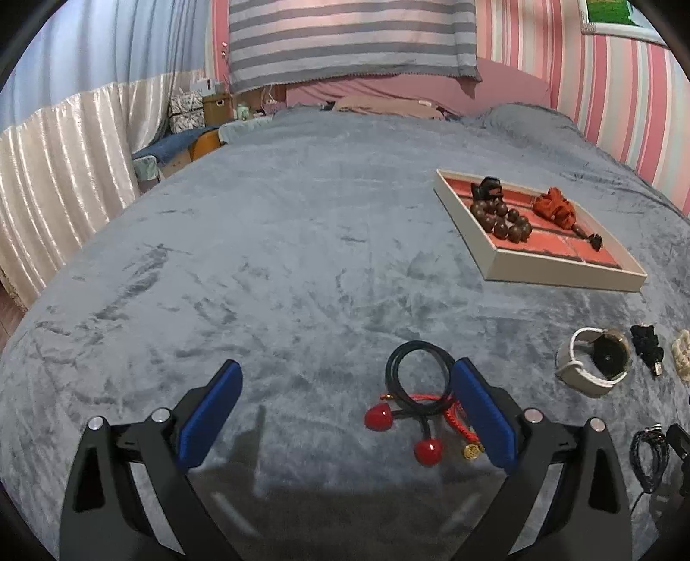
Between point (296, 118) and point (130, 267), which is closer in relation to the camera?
point (130, 267)

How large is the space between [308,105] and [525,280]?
5.695 ft

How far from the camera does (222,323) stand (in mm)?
190

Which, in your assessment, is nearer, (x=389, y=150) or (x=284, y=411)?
(x=284, y=411)

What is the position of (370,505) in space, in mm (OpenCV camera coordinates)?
(13, 115, 102)

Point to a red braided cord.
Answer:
(453, 410)

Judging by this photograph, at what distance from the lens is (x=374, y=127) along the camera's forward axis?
2.824 feet

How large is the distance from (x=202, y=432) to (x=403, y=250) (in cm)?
23.8

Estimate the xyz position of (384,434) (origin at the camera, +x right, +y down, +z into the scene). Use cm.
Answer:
(2.2, 8.6, 13.3)

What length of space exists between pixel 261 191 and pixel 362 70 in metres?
1.601

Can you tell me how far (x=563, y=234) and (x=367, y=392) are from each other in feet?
1.340

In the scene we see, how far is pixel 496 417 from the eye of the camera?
0.069 meters

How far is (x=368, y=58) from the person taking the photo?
1279 mm

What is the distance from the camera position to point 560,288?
0.729ft

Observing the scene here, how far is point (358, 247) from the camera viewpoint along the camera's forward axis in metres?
0.267

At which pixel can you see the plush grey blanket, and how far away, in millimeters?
(259, 259), 252 millimeters

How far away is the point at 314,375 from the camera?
0.535 ft

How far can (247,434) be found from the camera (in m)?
0.129

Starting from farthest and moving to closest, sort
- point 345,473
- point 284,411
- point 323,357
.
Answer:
point 323,357 > point 284,411 > point 345,473

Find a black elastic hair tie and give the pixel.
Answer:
[421, 380]
